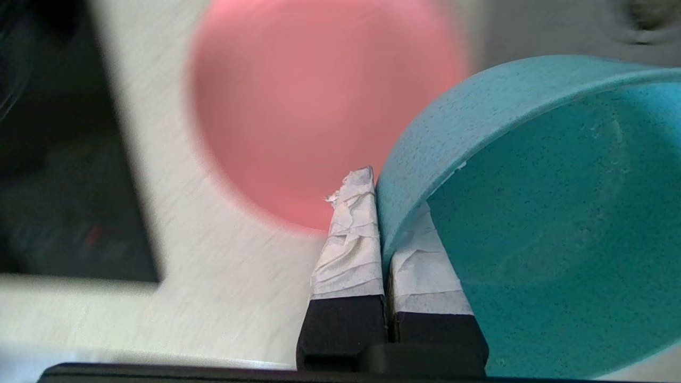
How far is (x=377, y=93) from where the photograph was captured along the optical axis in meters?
0.261

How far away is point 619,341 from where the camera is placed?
14.6 centimetres

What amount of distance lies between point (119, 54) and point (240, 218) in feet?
0.551

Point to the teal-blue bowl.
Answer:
[532,212]

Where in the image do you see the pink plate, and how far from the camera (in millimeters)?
(319,96), 269 millimeters

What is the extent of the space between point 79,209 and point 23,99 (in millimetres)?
107

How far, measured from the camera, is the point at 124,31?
275 millimetres

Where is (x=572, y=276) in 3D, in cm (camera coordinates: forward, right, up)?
(16.7, 11.2, -3.8)

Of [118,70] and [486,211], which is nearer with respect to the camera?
[486,211]

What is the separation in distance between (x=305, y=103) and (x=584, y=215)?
0.199 m

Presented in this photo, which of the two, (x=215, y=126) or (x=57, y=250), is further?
(x=57, y=250)

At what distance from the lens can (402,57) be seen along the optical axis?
250mm

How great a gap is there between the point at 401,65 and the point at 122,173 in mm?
267

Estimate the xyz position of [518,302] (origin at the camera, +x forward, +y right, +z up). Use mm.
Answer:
(172, 89, -53)

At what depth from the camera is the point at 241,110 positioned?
0.914 ft

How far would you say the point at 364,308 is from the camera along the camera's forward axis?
0.258 feet

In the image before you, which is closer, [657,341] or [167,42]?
[657,341]

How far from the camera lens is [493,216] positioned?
0.553 feet

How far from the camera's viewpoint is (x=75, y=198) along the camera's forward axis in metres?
0.333
